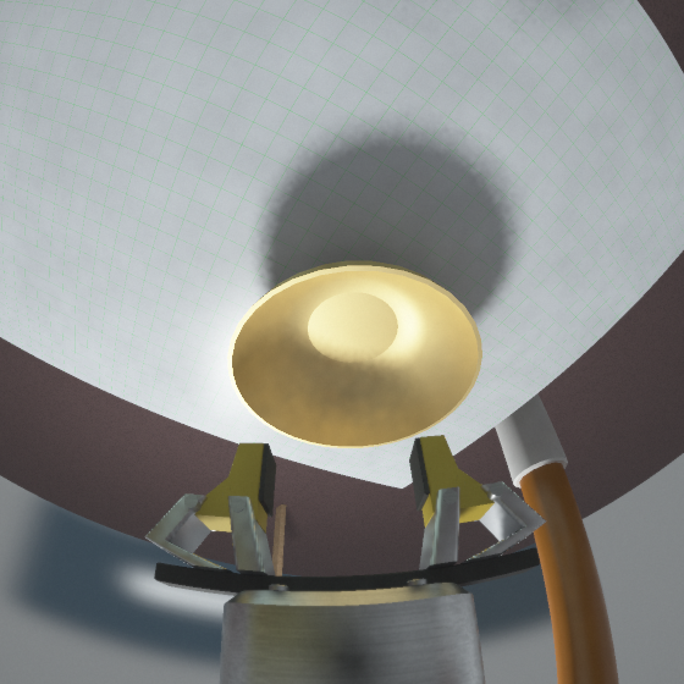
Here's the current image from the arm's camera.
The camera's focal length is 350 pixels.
> What's the front-to-back distance from the spot at pixel (483, 4) to the bowl @ (354, 354), relative to the camera?
That's about 168 mm.
> how far is the bowl @ (354, 354) from the spot at pixel (511, 246) in real life
Roughly 150 mm.
> Tell me if the spot at pixel (149, 453) is beyond 4300 mm from the camera. Write 1 for yes and 0 for no.
0
> How far away from the viewer does the spot at pixel (253, 72) sit?
About 152 mm.
> The spot at pixel (654, 192) or the spot at pixel (508, 400): which one is farther away from the camera?
It's the spot at pixel (508, 400).
> Guess how far the spot at pixel (511, 246) is from the lens.
About 227 mm from the camera.
> From the spot at pixel (253, 72), how far is the spot at pixel (508, 400)?
Roughly 365 mm in a straight line.
